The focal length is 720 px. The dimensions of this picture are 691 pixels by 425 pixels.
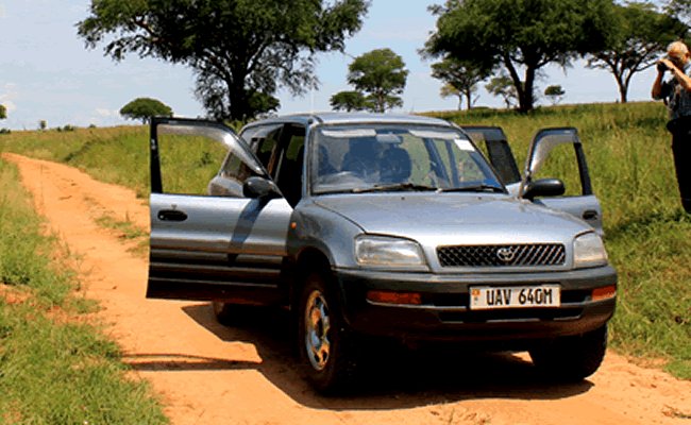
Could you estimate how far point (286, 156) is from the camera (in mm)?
5441

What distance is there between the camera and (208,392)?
14.0ft

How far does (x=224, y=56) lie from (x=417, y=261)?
30180 millimetres

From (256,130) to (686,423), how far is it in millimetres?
3996

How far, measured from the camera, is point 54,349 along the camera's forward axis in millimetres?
4629

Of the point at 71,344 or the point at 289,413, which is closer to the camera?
the point at 289,413

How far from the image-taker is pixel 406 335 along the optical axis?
3.76 metres

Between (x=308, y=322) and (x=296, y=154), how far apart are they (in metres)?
1.44

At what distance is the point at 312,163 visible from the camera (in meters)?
4.87

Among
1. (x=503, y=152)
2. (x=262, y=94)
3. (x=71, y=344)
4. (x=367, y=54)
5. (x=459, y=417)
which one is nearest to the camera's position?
(x=459, y=417)

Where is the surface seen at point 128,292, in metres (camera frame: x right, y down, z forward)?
(-2.17, 0.80, 7.20)

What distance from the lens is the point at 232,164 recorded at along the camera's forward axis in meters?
6.25

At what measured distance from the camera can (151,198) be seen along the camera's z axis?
4785 mm

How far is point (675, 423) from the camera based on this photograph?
155 inches

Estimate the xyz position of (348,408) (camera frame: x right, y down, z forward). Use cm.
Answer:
(1, 109, 401)

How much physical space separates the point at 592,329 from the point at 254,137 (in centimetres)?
334

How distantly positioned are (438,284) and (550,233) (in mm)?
747

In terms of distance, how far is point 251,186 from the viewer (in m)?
4.66

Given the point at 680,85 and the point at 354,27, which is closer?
the point at 680,85

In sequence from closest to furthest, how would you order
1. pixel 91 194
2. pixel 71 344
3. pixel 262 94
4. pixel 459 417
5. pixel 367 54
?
pixel 459 417, pixel 71 344, pixel 91 194, pixel 262 94, pixel 367 54

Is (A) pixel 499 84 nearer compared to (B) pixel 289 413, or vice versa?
(B) pixel 289 413

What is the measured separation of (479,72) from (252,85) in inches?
474

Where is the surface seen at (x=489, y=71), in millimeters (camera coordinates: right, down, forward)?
(7808, -7635, 39031)
